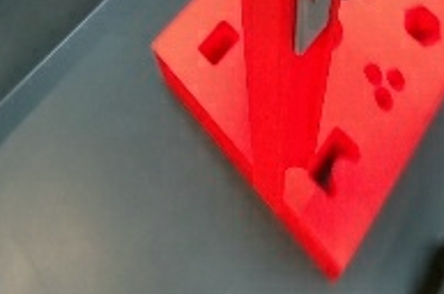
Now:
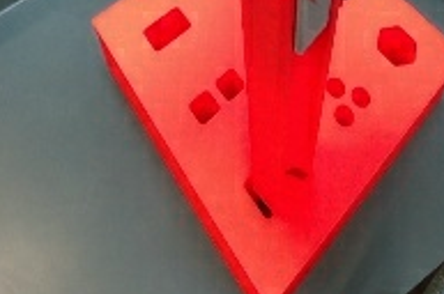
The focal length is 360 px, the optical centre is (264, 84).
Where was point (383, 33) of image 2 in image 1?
[409, 15]
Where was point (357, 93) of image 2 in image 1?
[392, 75]
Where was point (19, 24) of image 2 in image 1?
[77, 52]
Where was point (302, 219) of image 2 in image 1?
[359, 194]
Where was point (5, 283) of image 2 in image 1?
[115, 280]
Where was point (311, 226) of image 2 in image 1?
[367, 198]
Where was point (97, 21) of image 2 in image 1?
[155, 45]
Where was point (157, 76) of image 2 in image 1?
[218, 89]
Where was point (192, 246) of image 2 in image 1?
[262, 227]
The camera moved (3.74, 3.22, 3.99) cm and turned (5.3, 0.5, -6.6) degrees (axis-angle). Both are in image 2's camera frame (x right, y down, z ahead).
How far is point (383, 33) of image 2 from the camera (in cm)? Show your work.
In image 1: (409, 15)
Lens distortion: small, but non-square pixels can throw off triangulation
Estimated depth ≈ 32.0 cm
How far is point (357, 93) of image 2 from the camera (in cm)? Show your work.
In image 1: (392, 75)
Lens distortion: small
Without the rotation = (392, 75) rotated by (-5.3, -0.5, 6.6) degrees = (387, 123)
Shift in x = 387 - 357 = 30 px
Pixels from centre = 387 - 264 = 123 px
Depth = (focal length × move right - pixels from centre × move ahead) / shift = (360 × 3.74 - 123 × 3.99) / 30 = (1346.4 - 490.77) / 30 = 855.63 / 30 = 28.5 cm
